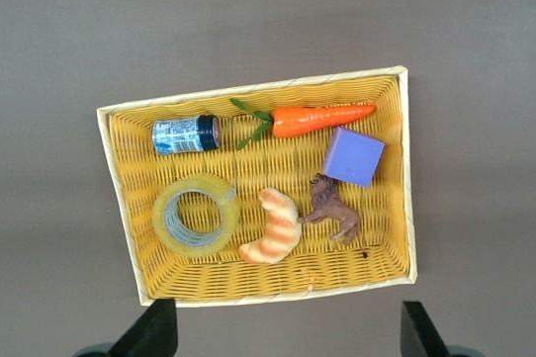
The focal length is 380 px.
which is bigger, the tape or the purple block at (353,153), in real life?
The tape.
Which direction, right or left, would a robot push the yellow basket at (322,267) to get it to the tape?
Left.
Going by the photo, to move the croissant to where the tape is, would you go right or left?
Left.
Going by the photo, to move the tape to where the purple block at (353,153) is, would you go right or left?
Right.
Quick one: the yellow basket at (322,267) narrower than 0.56 m?
Yes.
